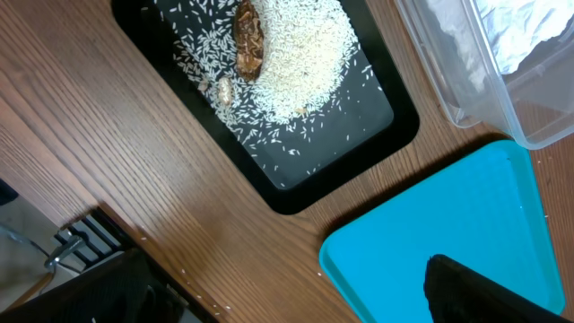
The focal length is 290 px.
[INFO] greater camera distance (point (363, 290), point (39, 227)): Point (363, 290).
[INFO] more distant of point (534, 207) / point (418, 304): Point (418, 304).
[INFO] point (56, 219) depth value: 0.339 m.
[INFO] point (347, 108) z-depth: 0.326 m.
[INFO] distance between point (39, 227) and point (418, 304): 0.547 m.
